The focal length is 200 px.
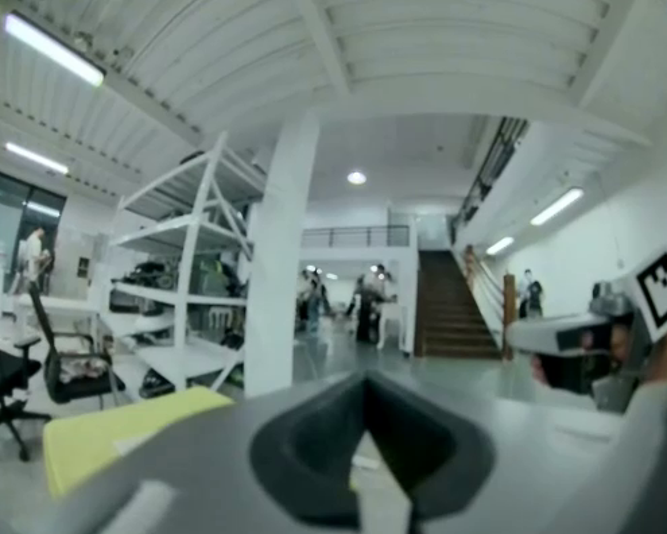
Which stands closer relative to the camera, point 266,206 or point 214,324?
point 266,206

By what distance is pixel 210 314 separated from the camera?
4015 millimetres

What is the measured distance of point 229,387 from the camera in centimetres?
145.3

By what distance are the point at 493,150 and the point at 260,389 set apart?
5.200 metres

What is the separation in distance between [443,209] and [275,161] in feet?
22.032

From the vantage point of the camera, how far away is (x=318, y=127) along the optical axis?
170.7 centimetres

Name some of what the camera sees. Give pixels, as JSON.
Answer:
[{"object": "yellow cloth", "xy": [120, 429]}]

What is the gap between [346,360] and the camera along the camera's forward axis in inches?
100.53

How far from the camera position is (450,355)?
248.4 cm

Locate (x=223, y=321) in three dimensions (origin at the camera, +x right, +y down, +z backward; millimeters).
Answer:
(-2438, 1168, -4170)

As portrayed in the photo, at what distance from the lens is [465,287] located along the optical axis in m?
3.855

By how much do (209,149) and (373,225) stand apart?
5943mm

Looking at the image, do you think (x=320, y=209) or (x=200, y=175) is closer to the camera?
(x=200, y=175)

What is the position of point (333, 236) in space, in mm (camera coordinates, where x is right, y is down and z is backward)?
(-10, -1177, -7826)

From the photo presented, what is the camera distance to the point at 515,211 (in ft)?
8.698

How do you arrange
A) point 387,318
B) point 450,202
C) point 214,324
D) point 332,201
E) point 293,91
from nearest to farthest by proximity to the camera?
1. point 293,91
2. point 387,318
3. point 214,324
4. point 450,202
5. point 332,201

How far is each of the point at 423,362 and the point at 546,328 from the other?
8.977ft

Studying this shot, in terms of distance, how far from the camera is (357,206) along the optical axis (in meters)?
7.673
